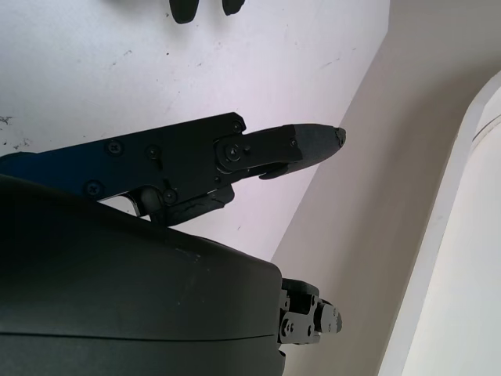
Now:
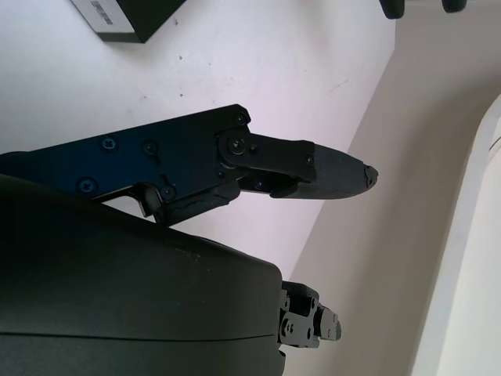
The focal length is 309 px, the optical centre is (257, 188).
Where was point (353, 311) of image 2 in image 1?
[333, 288]
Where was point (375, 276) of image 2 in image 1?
[356, 255]
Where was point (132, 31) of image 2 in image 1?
out of view
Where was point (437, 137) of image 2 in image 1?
[425, 123]
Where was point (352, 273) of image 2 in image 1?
[334, 252]
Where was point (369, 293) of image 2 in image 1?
[349, 271]
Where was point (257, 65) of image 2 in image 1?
[247, 31]
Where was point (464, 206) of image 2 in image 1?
[446, 191]
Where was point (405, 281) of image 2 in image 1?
[384, 261]
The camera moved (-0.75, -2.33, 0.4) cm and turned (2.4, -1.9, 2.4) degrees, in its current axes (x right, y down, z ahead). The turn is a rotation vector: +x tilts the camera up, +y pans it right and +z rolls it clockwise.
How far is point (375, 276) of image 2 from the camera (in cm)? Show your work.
Match in image 1: (356, 255)
Lens distortion: small
Without the rotation = (356, 255) rotated by (-2.4, 1.9, -2.4) degrees = (372, 265)
Disparity in y = 265 − 276 = -11 px
Pixels from centre = 265 − 188 = 77 px
Depth = (focal length × move down − pixels from centre × move ahead) ÷ disparity = (309 × (-2.33) − 77 × 0.4) ÷ (-11) = (-719.97 − 30.8) ÷ (-11) = -750.77 ÷ (-11) = 68.3 cm
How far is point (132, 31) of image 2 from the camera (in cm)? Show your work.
Match in image 1: out of view, so can't triangulate
Depth ≈ 18.1 cm
